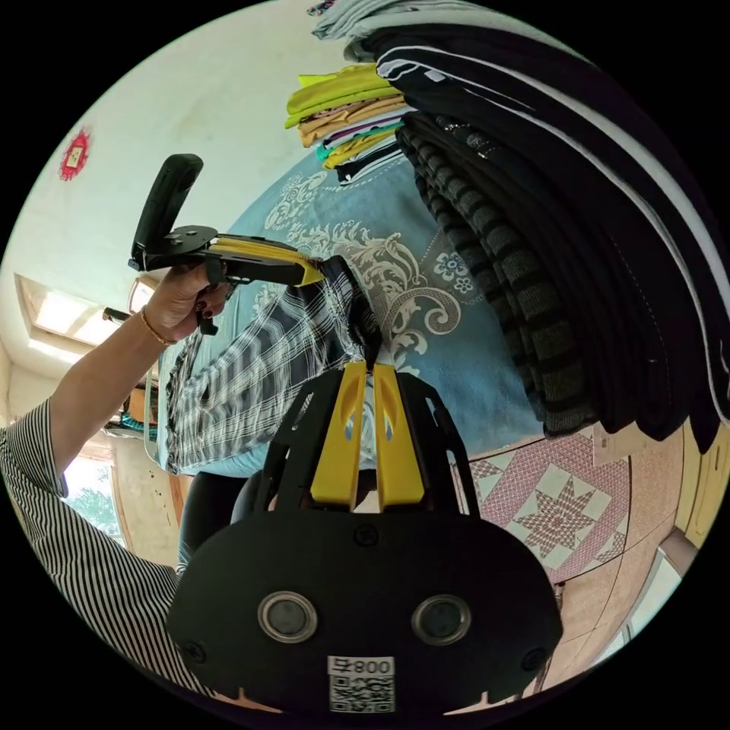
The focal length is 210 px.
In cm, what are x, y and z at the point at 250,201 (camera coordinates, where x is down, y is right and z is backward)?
(-84.0, -58.1, -76.8)

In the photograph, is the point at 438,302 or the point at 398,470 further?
the point at 438,302

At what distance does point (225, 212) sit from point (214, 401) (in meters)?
0.971

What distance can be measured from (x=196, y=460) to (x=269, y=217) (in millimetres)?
880

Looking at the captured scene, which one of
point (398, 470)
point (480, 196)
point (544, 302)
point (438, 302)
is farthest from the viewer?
point (438, 302)

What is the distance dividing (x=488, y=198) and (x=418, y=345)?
0.586ft

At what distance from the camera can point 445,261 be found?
0.250 m

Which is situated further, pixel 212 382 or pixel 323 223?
pixel 212 382

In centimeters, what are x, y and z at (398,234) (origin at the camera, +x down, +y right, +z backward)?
(-21.8, 4.8, -30.0)

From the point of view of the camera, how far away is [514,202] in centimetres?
12.7

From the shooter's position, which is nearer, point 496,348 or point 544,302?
point 544,302

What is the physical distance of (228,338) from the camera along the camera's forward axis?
54.5 centimetres

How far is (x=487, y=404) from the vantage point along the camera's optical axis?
202 millimetres

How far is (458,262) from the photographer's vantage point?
243 mm

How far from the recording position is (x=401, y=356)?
25.6 centimetres

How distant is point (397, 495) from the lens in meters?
0.061

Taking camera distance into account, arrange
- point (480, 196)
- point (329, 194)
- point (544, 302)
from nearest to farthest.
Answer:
point (544, 302), point (480, 196), point (329, 194)

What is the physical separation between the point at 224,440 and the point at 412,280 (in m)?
0.532

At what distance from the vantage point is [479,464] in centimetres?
74.9

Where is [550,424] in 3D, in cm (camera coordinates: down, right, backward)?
(4.1, 14.2, -12.8)

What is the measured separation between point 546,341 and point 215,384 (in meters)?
0.713

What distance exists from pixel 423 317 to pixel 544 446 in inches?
31.33

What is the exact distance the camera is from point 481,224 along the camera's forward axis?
0.506 ft
